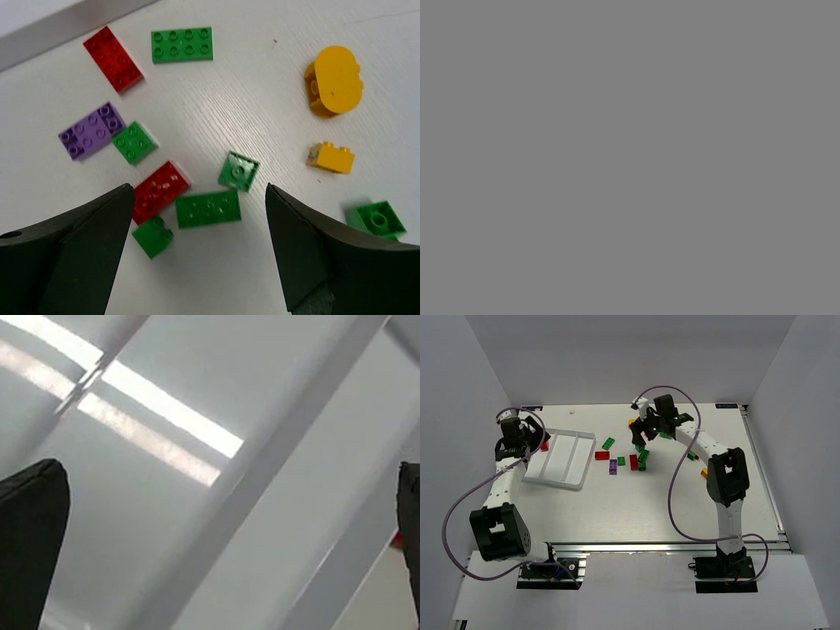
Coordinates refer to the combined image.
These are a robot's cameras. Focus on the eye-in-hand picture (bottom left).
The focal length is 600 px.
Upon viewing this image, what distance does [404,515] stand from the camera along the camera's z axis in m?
0.141

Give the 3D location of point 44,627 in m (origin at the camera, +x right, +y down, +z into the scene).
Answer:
(-0.077, 0.072, 0.292)

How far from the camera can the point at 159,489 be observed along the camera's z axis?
0.329 metres

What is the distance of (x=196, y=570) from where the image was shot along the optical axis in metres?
0.336

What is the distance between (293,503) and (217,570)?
2.40 inches

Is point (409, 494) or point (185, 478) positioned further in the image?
point (185, 478)

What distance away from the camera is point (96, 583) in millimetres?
321

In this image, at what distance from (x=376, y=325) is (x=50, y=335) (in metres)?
0.186

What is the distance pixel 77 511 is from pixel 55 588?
0.040 metres

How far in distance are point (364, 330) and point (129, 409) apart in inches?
6.02

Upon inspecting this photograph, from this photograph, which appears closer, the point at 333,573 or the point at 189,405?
the point at 189,405

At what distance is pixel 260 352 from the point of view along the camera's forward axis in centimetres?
34.3

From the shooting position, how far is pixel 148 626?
33.2 centimetres

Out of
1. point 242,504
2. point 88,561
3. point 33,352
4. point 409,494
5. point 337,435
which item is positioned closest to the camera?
point 409,494

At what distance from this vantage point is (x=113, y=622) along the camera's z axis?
326 mm

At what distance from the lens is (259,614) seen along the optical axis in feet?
1.180

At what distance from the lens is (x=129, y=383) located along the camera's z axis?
0.317 meters

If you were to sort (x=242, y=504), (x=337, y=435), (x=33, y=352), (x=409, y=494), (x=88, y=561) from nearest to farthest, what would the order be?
(x=409, y=494)
(x=33, y=352)
(x=88, y=561)
(x=242, y=504)
(x=337, y=435)

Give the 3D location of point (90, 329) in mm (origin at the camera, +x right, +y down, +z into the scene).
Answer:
(-62, -74, 307)

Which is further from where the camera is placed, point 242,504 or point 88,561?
point 242,504

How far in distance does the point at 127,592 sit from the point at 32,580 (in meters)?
0.200

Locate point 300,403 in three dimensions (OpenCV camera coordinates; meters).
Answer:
(0.055, -0.042, 0.355)

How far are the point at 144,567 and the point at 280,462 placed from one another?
0.319 ft
